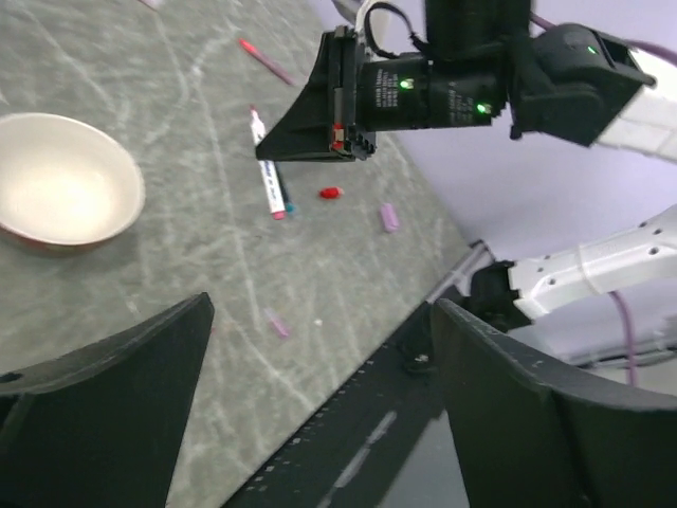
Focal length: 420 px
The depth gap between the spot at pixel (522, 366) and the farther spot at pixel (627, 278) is 14 inches.
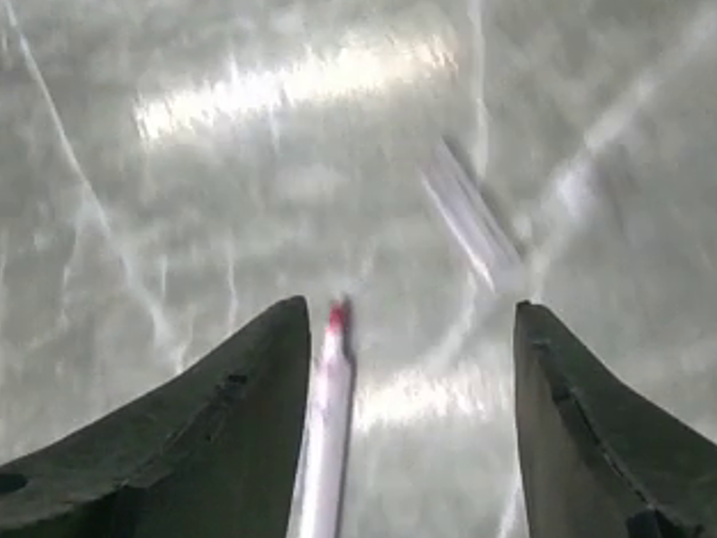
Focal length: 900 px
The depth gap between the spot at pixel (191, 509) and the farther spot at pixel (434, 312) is 7 inches.
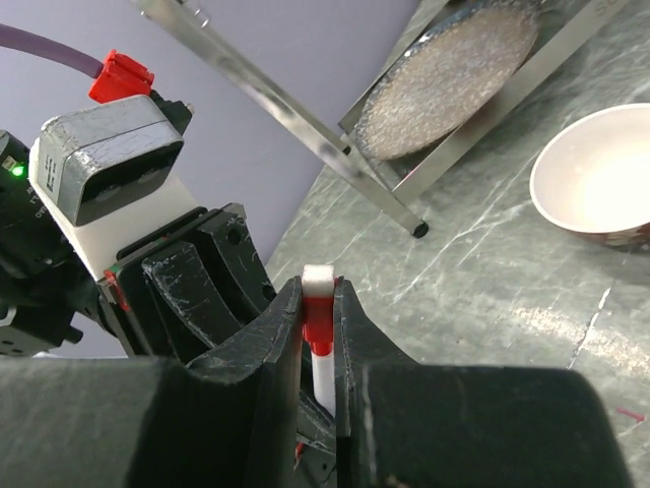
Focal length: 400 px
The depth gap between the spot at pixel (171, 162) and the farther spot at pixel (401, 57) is 18 inches.
